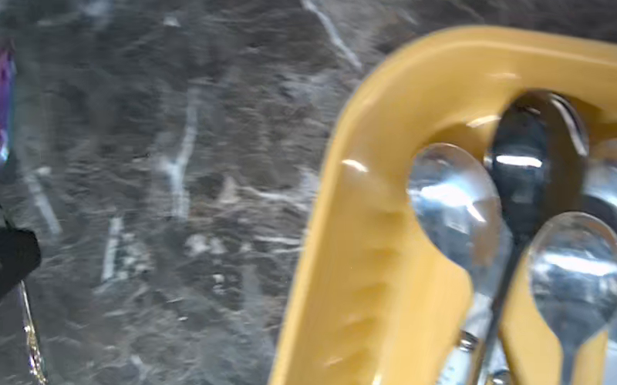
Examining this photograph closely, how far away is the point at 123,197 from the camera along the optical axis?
13.37 inches

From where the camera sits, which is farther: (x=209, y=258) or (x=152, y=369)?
(x=152, y=369)

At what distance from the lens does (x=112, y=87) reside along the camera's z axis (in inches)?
13.59

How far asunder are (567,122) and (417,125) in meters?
0.057

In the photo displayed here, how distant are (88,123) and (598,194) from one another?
308mm

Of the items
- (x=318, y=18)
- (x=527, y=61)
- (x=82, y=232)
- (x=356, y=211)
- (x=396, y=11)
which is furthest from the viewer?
(x=82, y=232)

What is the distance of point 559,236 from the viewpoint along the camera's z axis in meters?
0.181

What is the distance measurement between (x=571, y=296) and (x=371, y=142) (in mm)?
91

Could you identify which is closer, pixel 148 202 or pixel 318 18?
pixel 318 18

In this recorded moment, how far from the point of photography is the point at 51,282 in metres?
0.378

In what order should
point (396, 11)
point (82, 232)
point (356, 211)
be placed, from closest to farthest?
point (356, 211), point (396, 11), point (82, 232)

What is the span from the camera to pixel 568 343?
7.42 inches

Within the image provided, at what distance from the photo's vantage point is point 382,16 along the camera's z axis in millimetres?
244

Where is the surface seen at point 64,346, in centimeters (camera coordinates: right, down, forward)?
(-15.9, 9.6, 37.1)

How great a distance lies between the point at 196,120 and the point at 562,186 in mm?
204

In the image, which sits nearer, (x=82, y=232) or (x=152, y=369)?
(x=152, y=369)

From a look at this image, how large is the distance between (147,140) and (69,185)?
0.076m

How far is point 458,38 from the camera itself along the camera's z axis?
16.0cm

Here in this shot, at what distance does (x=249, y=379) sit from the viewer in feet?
0.942

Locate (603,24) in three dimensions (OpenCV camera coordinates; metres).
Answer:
(0.118, -0.063, 0.192)

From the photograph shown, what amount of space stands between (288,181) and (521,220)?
12.3 centimetres

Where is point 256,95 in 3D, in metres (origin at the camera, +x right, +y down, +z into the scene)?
(-0.026, -0.048, 0.283)

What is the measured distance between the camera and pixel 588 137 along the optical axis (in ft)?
0.597
